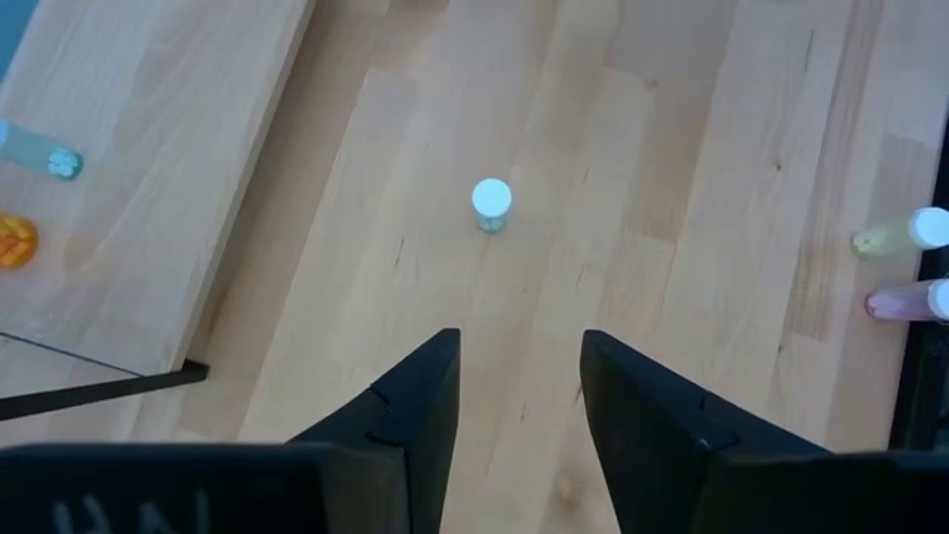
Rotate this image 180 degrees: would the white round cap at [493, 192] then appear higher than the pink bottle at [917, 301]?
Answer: No.
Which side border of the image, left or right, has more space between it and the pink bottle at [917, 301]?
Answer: Left.
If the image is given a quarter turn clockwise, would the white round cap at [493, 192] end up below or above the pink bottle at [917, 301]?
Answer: Above.
